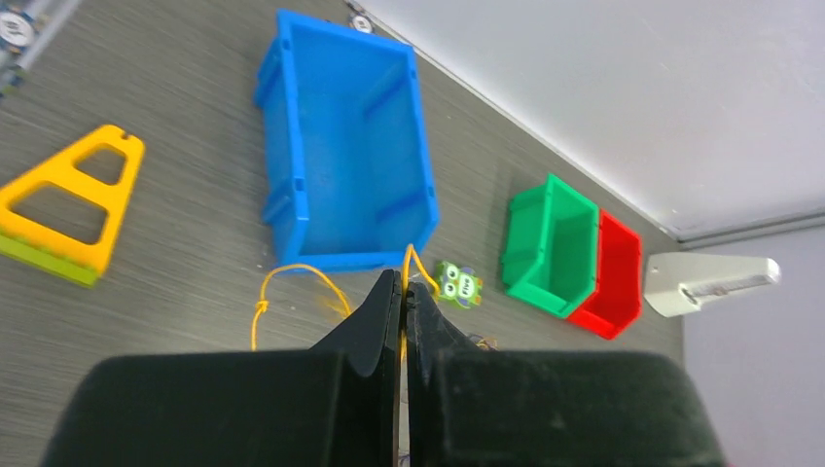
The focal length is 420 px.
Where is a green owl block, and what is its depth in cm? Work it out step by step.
Position in the image: (459, 284)
Edges: (454, 302), (463, 268)
Apparent span = √((463 − 454)² + (302 − 268)²) = 35 px
Physical span ≈ 4.7 cm
Distance = focal length × physical span ÷ apparent span = 420 × 4.7 ÷ 35 = 56.4 cm
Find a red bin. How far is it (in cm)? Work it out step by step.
Position in the image: (608, 310)
Edges: (598, 335), (629, 229)
Apparent span = √((629 − 598)² + (335 − 229)²) = 110 px
Physical span ≈ 18.6 cm
Distance = focal length × physical span ÷ apparent span = 420 × 18.6 ÷ 110 = 71.0 cm
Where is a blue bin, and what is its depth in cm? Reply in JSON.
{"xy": [350, 208], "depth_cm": 50.2}
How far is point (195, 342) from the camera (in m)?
0.39
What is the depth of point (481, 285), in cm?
59.5
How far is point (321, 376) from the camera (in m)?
0.03
